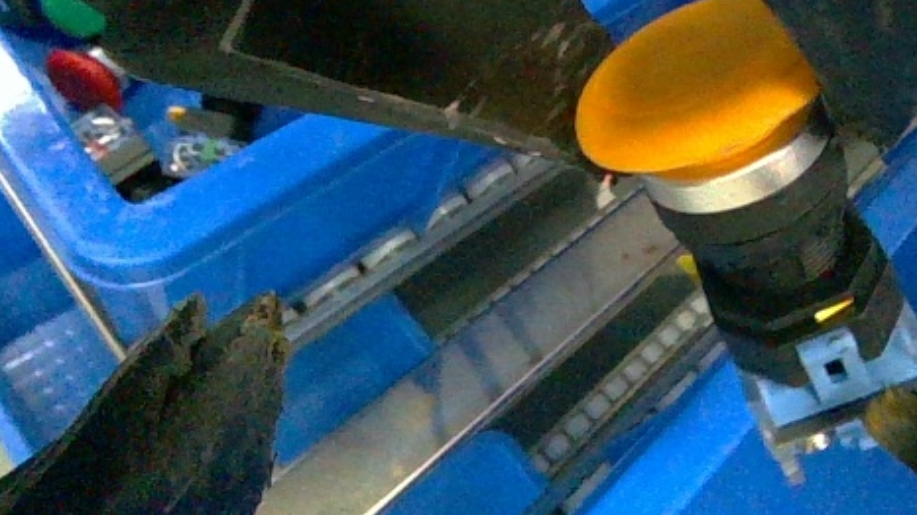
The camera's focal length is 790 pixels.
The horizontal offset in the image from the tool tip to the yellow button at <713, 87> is 16 mm to the right.
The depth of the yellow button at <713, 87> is 117 mm.
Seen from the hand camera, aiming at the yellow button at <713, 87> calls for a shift up.
